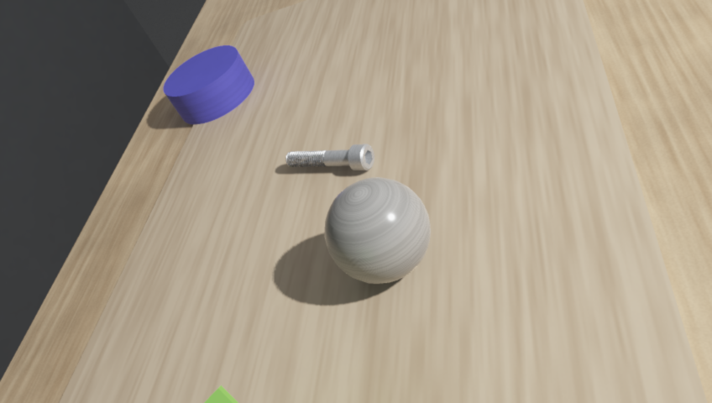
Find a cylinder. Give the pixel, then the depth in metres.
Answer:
[209, 85], 0.383 metres

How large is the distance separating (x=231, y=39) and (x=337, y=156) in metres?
0.23

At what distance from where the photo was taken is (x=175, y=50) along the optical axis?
311.2cm

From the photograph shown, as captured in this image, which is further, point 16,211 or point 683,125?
point 16,211

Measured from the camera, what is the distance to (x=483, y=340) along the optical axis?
8.23 inches

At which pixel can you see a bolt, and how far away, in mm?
(343, 158), 298 mm

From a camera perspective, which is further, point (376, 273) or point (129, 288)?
point (129, 288)

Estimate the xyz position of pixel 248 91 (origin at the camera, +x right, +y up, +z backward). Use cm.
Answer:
(-6.9, 7.0, -40.3)

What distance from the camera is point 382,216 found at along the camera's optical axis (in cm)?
21.8

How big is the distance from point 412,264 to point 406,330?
2.4 centimetres

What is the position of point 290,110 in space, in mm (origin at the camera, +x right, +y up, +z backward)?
(-38, 53, -369)

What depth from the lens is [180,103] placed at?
393 mm

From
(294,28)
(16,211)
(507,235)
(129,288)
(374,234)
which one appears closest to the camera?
(374,234)

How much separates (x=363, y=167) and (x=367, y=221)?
7.9 centimetres

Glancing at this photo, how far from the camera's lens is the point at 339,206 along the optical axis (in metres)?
0.23

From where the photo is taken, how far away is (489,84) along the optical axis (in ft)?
1.02

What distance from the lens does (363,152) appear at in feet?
0.96

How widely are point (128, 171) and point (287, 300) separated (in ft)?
0.62

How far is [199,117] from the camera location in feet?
1.30
